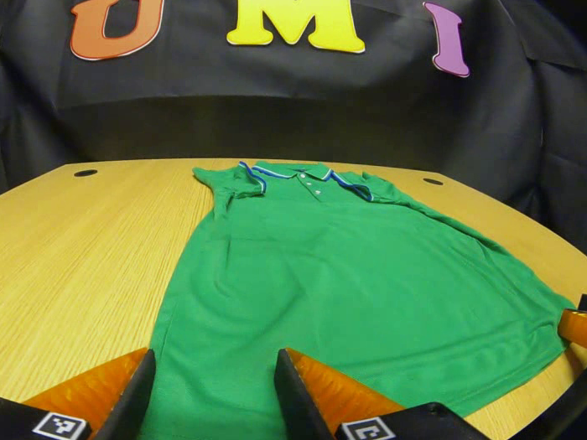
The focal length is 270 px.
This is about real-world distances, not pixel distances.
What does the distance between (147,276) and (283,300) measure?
0.108 metres

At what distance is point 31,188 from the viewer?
0.319 metres

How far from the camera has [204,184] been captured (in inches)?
15.59

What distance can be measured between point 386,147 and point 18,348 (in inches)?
30.80

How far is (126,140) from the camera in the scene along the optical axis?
50.6 centimetres

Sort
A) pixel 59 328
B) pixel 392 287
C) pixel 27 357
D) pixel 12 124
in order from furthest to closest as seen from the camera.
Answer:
1. pixel 12 124
2. pixel 392 287
3. pixel 59 328
4. pixel 27 357

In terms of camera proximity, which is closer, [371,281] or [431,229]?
[371,281]

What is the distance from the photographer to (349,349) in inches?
5.80

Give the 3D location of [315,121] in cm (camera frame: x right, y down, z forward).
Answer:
(6.3, -26.0, 59.6)

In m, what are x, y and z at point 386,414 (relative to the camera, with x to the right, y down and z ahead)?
(0.040, 0.076, 0.069)

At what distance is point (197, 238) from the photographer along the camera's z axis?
241mm

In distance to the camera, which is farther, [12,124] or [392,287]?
[12,124]

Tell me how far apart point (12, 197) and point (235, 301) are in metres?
0.471

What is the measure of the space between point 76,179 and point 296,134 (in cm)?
48.8

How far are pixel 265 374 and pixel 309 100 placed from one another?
60.4 centimetres

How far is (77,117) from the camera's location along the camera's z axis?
17.20 inches

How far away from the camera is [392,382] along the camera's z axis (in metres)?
0.125

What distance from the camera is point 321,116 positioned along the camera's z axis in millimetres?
593

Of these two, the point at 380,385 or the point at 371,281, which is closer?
the point at 380,385

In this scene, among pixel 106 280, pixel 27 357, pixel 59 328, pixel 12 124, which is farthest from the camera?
pixel 12 124

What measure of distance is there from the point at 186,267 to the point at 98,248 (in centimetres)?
9.7

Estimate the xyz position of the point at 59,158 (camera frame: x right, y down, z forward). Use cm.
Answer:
(-56.2, -19.5, 46.3)

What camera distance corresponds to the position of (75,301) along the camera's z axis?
137 millimetres
